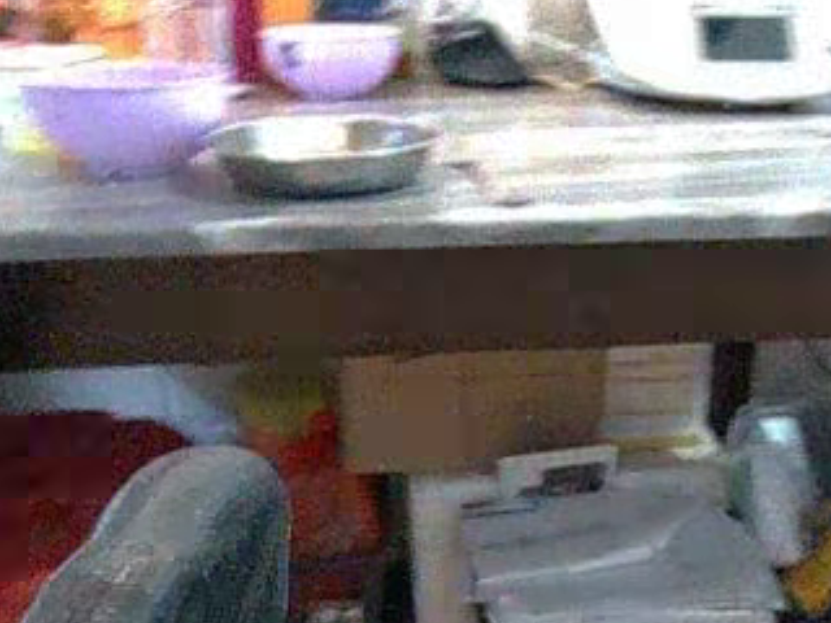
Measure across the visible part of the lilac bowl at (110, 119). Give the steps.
Real span ≈ 11.9 cm
Edges: (35, 119), (222, 119)
Span in pixels = 222 − 35 = 187 px
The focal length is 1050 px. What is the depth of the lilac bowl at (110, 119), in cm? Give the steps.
Distance = focal length × real span ÷ span in pixels = 1050 × 11.9 ÷ 187 = 66.8 cm
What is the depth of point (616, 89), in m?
1.102
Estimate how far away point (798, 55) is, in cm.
100.3
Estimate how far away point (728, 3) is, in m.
1.013
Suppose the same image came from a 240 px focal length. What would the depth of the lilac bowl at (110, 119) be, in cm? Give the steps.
Distance = focal length × real span ÷ span in pixels = 240 × 11.9 ÷ 187 = 15.3 cm
